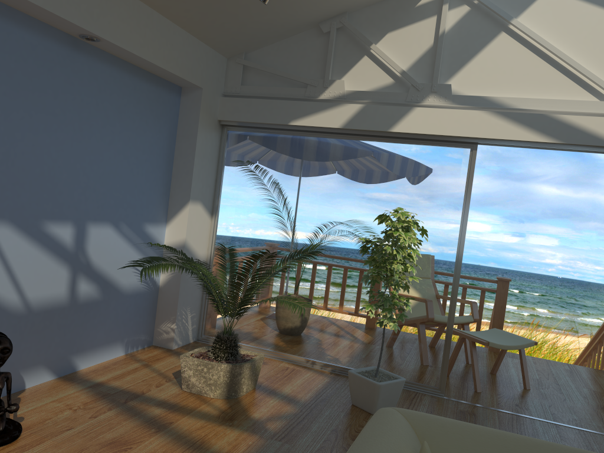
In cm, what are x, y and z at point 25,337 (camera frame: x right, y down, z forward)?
(-168, 67, 318)

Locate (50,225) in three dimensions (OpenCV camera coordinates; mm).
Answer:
(-1565, -9, 3254)

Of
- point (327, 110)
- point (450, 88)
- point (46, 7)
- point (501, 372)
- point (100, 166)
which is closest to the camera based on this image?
point (46, 7)

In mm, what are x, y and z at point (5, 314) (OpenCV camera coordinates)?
(-1717, 510, 3023)

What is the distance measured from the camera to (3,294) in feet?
9.84

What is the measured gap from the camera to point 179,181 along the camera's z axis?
440cm

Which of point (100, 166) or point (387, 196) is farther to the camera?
point (387, 196)

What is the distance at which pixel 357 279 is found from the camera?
4.32m

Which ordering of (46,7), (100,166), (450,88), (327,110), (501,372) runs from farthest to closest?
(501,372) → (327,110) → (450,88) → (100,166) → (46,7)

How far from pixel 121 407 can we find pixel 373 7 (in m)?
3.51

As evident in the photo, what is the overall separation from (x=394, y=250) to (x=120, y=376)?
2.09m

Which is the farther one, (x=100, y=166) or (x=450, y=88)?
(x=450, y=88)

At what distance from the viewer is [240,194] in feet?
15.3

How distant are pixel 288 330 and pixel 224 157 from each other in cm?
164

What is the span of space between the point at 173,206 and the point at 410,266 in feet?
6.81

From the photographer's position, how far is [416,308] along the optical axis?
416cm

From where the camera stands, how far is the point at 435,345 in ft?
13.5

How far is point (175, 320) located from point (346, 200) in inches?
69.0

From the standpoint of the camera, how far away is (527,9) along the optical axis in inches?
153

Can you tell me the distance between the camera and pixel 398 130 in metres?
4.09

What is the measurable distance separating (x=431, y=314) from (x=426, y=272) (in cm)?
34

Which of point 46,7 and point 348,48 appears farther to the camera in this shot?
point 348,48

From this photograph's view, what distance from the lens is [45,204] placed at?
10.5 feet
